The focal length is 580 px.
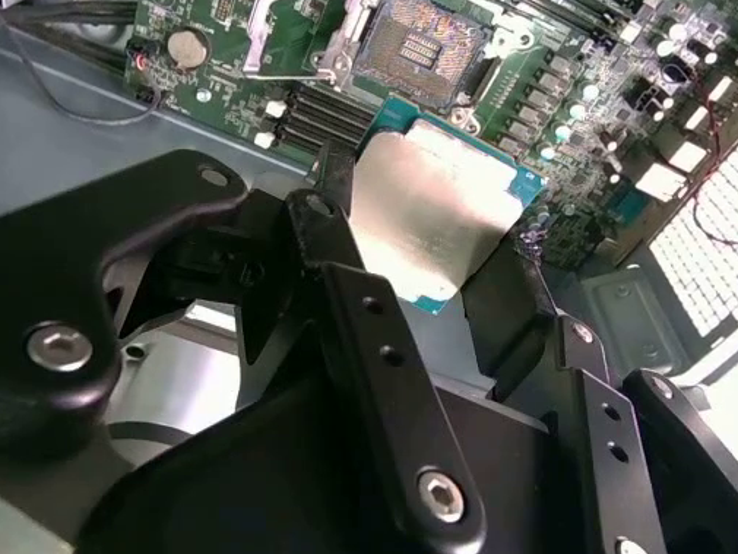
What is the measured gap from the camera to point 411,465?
65mm

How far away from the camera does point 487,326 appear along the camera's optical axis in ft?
0.452

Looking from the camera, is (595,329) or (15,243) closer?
(15,243)

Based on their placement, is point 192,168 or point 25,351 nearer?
point 25,351

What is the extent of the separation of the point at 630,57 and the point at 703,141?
60mm

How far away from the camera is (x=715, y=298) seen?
0.272 meters

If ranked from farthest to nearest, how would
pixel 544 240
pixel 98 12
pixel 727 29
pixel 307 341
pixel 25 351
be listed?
pixel 544 240
pixel 98 12
pixel 727 29
pixel 307 341
pixel 25 351

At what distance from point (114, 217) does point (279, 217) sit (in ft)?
0.112

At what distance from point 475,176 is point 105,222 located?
8.9 cm

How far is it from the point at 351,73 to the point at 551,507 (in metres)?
0.272

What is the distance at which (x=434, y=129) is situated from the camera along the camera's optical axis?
13.9 cm

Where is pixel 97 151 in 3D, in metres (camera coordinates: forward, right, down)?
(0.278, -0.131, -0.061)

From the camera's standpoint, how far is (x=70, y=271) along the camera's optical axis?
73 millimetres

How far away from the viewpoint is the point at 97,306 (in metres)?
0.070

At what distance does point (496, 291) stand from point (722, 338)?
0.178 metres

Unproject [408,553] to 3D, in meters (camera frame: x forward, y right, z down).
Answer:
(0.059, 0.004, 0.028)

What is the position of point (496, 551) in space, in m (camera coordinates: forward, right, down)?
(0.069, 0.015, 0.032)

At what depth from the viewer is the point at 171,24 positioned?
299 millimetres

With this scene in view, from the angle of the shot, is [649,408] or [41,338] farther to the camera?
[649,408]

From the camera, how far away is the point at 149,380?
1.362 feet

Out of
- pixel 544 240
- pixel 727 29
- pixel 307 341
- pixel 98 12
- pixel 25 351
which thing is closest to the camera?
pixel 25 351

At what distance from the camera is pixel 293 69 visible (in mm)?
311
